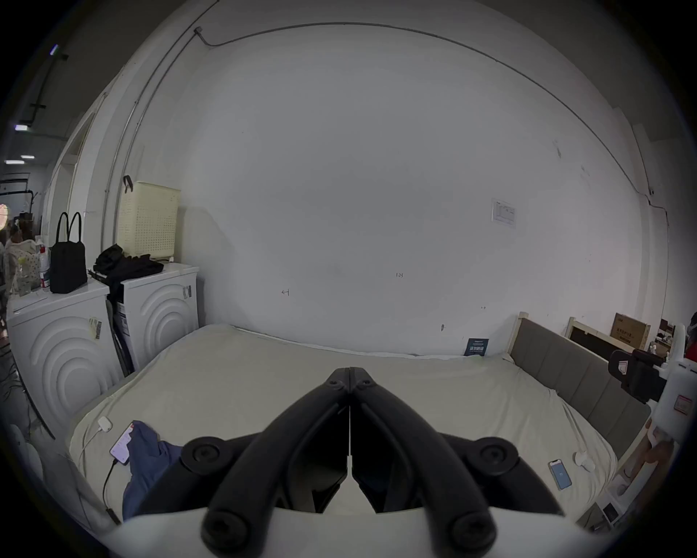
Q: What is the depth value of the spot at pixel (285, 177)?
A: Around 43.5 inches
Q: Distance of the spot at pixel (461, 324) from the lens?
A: Around 46.2 inches
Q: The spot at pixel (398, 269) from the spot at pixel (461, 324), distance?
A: Around 21.9 inches
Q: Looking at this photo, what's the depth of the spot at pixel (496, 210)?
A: Around 41.8 inches
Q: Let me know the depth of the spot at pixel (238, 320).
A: Around 49.1 inches
